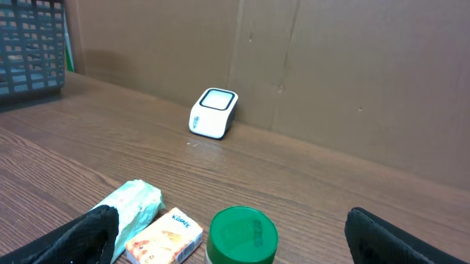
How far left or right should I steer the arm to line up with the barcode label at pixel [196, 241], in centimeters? 4.4 cm left, approximately.
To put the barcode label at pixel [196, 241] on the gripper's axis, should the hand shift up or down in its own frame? Go down.
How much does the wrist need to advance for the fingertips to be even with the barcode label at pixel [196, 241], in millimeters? Looks like 132 mm.
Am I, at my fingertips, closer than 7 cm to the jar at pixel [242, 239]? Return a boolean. false
